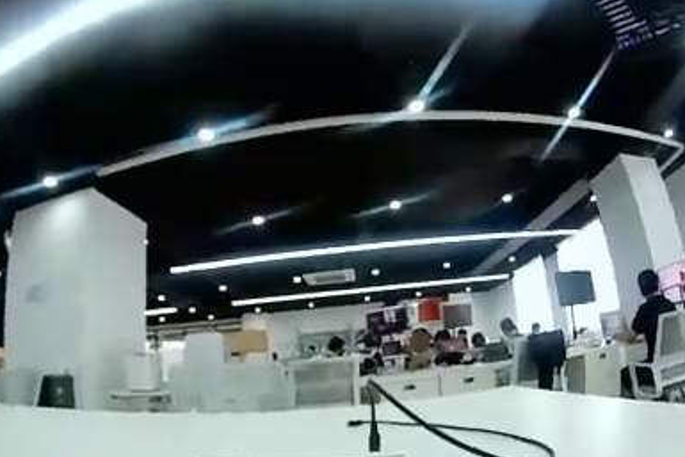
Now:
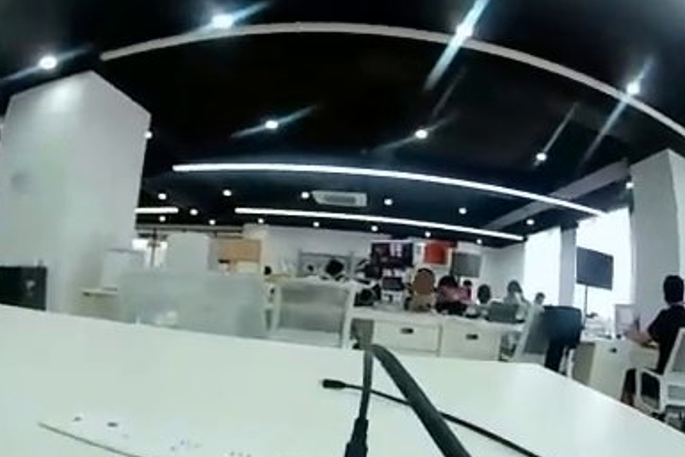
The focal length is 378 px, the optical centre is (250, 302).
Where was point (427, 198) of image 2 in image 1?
[412, 260]
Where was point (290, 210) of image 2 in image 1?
[285, 296]
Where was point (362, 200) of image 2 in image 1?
[350, 275]
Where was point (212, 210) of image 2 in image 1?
[210, 306]
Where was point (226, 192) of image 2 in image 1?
[222, 288]
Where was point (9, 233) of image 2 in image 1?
[32, 344]
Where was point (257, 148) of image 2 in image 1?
[246, 243]
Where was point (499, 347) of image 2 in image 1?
[494, 383]
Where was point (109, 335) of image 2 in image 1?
[178, 421]
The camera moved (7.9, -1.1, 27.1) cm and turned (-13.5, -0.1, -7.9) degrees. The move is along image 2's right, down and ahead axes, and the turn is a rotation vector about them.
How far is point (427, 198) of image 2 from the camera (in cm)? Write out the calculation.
In image 1: (412, 260)
Lens distortion: too large to triangulate
Estimated depth: about 493.4 cm
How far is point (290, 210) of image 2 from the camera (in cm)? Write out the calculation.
In image 1: (285, 296)
Lens distortion: small
Without the rotation = (285, 296) rotated by (13.5, 0.1, 7.9) degrees = (294, 210)
Disparity in x = 294 - 290 = 4 px, too small to triangulate
Estimated depth: about 513.4 cm
